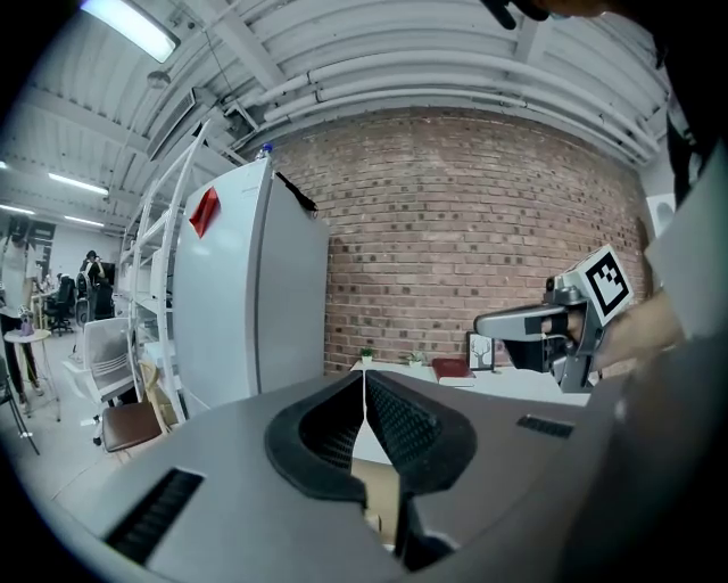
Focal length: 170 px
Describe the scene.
A wide-angle view looks past a gripper's dark textured fingers into a large indoor workspace. A tall pale cabinet or fridge stands beside a white shelving rack, with a table holding small plants and a framed picture next to it. Chairs and people are in the background on the left, and another gripper with a black-and-white marker is on the right.
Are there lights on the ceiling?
Yes, there are lights on the ceiling.
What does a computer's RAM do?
It temporarily holds the data and programs the computer is using.
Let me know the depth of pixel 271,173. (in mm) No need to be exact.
Estimated at 440 mm.
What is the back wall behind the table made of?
Brick
